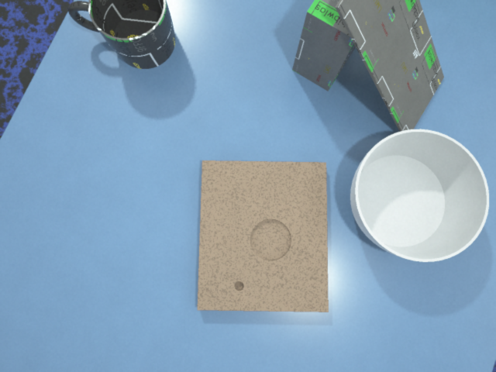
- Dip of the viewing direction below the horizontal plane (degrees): 82
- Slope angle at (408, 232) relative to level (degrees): 0
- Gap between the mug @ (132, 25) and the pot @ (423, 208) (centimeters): 26
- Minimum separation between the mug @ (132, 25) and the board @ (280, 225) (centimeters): 13
